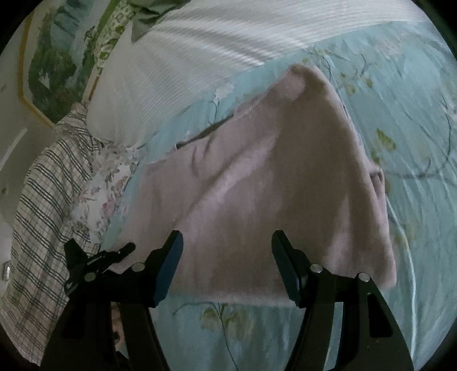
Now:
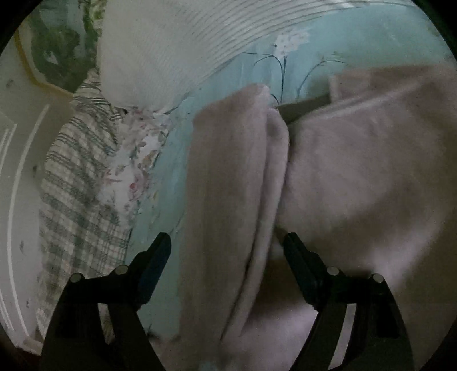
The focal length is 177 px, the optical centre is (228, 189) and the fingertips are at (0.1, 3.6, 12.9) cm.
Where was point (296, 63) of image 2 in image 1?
[224, 105]
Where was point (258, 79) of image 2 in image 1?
[202, 118]
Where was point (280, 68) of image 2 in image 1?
[215, 109]
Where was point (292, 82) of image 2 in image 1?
[219, 115]
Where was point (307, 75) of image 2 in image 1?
[228, 110]
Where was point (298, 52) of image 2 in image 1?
[226, 98]
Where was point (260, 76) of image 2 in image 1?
[203, 117]
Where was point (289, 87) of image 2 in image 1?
[218, 118]
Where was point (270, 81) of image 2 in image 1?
[208, 118]
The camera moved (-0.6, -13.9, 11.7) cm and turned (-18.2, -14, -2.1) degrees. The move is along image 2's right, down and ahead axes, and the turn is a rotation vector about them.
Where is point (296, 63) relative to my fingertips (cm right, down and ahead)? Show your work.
In image 1: (224, 105)
Lens distortion: too large to triangulate
Depth ≈ 17.1 cm
Right of the camera ≈ 8.7 cm
Down from the camera ≈ -16.2 cm
From the fingertips = (right, down, depth) - fingertips = (8.7, -16.2, 17.1) - (0.1, 3.6, 12.9) = (8.6, -19.8, 4.2) cm
If I closed now, would that point be between the fingertips? no
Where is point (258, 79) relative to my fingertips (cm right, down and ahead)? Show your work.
In image 1: (202, 118)
Lens distortion: too large to triangulate
Depth ≈ 21.6 cm
Right of the camera ≈ 4.2 cm
Down from the camera ≈ -15.9 cm
From the fingertips = (right, down, depth) - fingertips = (4.2, -15.9, 21.6) - (0.1, 3.6, 12.9) = (4.1, -19.5, 8.7) cm
If I closed now, would that point be between the fingertips? no
